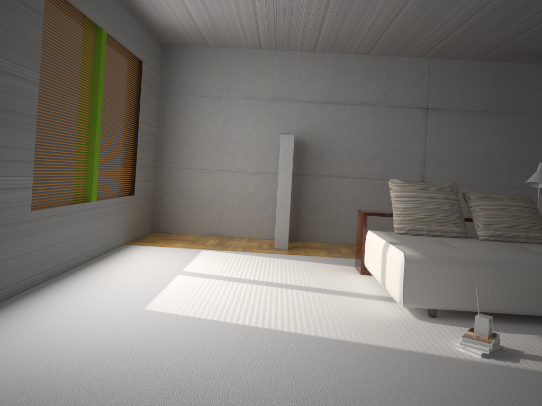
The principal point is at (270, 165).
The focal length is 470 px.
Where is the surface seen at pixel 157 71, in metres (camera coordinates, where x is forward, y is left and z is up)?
(7.58, 1.83, 1.53)

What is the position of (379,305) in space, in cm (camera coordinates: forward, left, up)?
(409, -95, -123)

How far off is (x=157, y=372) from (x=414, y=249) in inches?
95.5

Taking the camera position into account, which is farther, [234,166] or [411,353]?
[234,166]

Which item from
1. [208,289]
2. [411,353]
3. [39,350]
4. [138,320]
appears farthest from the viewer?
[208,289]

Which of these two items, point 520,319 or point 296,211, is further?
point 296,211

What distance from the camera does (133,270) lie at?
4.87 meters

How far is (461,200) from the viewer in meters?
7.71

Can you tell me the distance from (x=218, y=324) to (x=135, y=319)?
0.60 m

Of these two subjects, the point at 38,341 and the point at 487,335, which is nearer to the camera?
the point at 38,341

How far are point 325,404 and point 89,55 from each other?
443 centimetres

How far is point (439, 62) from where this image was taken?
7744 millimetres

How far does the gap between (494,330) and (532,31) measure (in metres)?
4.29

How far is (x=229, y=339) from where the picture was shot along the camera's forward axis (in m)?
3.06

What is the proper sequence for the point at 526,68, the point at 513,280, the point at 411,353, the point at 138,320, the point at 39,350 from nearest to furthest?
1. the point at 39,350
2. the point at 411,353
3. the point at 138,320
4. the point at 513,280
5. the point at 526,68

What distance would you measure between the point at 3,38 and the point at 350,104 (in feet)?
17.9

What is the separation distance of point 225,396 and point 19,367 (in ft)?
3.72

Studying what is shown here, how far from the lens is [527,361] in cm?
299

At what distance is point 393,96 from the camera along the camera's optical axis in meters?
7.75

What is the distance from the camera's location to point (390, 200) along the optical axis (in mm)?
7728

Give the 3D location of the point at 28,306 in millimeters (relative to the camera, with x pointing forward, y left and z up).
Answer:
(3512, 1818, -1058)

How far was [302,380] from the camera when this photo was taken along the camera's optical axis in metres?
2.52

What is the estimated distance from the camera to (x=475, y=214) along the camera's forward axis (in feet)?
16.8
